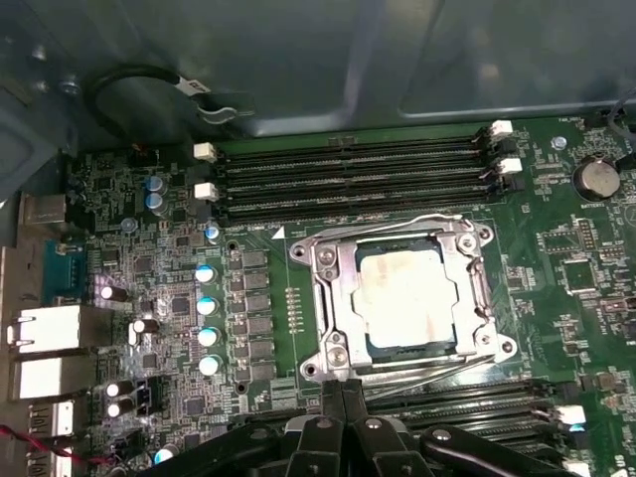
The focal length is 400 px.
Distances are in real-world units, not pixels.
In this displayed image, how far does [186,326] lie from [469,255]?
141 millimetres

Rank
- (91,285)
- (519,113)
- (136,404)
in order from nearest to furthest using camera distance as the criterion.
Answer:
(136,404), (91,285), (519,113)

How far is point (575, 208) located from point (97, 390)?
0.254m

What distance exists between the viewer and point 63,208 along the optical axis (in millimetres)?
170

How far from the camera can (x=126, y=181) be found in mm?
201

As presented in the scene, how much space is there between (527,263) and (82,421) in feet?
0.724

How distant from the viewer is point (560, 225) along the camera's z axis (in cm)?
20.5

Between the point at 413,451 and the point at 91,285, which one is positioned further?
the point at 91,285

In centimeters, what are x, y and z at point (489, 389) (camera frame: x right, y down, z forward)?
(8.1, 6.8, 18.2)

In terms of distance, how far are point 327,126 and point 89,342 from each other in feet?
0.498

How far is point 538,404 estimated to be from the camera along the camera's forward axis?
0.178 meters

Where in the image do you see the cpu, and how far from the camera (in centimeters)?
[405, 296], 18.5 centimeters

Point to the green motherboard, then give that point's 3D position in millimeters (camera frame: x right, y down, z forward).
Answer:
(258,298), at (-27, 25, 183)

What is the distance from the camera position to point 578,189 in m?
0.208

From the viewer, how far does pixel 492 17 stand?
14.5 cm

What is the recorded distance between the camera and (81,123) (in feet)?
0.569

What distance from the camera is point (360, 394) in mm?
135

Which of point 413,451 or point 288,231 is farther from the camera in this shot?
point 288,231

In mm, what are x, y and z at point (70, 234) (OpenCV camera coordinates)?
(-118, -5, 187)
